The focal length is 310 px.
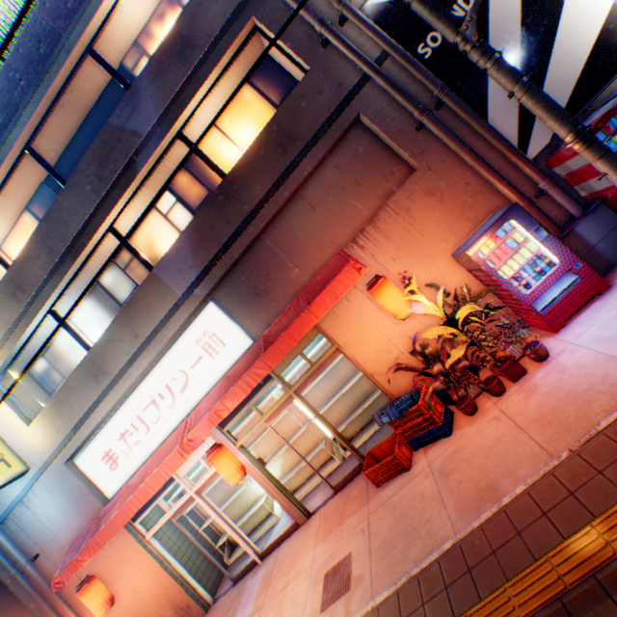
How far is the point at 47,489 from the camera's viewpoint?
27.5 ft

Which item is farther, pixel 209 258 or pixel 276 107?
pixel 276 107

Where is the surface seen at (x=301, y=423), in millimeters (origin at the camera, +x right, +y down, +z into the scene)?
(-199, 3177, 8508)

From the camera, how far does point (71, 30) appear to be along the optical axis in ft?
23.1

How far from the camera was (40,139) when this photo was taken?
25.7 ft

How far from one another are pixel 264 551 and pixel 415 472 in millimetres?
4948

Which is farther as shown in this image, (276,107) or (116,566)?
(116,566)

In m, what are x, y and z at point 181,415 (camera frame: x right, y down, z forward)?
(-3.20, 2.69, 7.78)

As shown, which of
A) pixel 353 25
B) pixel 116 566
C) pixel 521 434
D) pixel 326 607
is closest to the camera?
pixel 521 434

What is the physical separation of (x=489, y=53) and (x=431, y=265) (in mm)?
3430

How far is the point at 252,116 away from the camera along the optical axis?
759 cm

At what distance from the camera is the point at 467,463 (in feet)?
15.3

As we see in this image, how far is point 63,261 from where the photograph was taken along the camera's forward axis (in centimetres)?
764

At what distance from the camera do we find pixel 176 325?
7.31 m

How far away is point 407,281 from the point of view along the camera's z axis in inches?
211

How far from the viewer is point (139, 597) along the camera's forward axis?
8242 millimetres

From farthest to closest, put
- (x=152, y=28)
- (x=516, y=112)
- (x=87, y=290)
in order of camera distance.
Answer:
(x=152, y=28)
(x=516, y=112)
(x=87, y=290)

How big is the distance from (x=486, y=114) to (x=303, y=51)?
12.5ft

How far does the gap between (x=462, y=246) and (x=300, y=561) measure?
23.2 feet

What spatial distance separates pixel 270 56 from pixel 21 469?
12.3m

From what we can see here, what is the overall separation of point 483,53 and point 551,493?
16.5ft

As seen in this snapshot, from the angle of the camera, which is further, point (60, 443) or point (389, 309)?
point (60, 443)

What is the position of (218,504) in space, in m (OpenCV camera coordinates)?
(-2.84, 6.19, 9.73)
